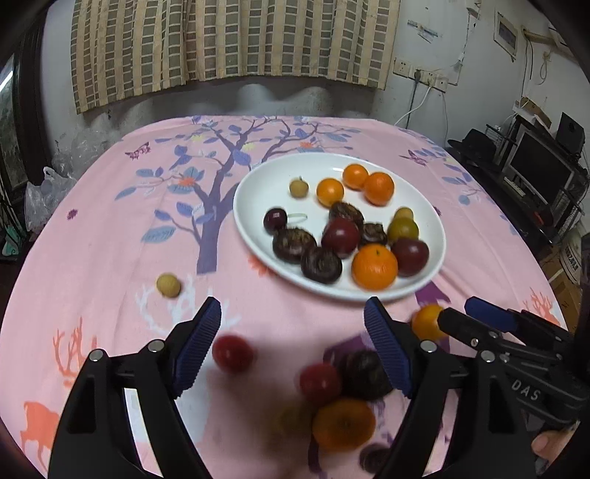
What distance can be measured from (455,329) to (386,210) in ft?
0.679

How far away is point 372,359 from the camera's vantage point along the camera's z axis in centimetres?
14.3

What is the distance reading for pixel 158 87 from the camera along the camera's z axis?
58.2 centimetres

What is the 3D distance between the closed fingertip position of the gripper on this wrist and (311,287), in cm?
4.2

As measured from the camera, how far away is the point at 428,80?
2.453 feet

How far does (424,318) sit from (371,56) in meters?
0.929

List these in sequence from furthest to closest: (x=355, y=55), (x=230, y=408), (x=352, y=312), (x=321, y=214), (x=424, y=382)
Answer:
(x=355, y=55) → (x=321, y=214) → (x=352, y=312) → (x=230, y=408) → (x=424, y=382)

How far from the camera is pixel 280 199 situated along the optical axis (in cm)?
28.9

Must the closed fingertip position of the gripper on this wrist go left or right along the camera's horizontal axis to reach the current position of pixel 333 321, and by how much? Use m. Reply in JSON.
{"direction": "right", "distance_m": 0.036}

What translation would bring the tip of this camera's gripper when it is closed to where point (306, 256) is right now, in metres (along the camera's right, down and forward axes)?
(0.013, -0.023, 0.062)

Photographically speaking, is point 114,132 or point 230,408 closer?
point 230,408

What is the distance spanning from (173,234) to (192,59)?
769 mm

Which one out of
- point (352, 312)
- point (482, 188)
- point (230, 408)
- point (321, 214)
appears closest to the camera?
point (230, 408)

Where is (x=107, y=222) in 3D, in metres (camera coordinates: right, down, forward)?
(-0.258, -0.028, 0.239)

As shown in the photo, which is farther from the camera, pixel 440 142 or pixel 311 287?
pixel 440 142

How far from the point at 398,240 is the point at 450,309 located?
3.53 inches

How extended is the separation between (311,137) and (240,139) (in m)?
0.142

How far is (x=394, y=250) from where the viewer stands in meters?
0.200

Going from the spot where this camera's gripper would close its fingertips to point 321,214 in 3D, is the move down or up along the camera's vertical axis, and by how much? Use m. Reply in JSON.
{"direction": "up", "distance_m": 0.070}

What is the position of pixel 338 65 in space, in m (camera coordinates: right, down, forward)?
(0.166, -0.631, 0.614)

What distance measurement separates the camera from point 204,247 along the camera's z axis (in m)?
0.235

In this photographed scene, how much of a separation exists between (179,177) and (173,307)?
0.225 metres

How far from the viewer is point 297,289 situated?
204mm

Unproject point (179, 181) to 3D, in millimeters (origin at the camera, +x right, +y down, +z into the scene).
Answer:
(-174, -94, 311)

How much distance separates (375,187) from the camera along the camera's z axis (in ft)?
0.912

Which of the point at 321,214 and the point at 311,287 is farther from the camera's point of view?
the point at 321,214

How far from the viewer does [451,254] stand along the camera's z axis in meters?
0.252
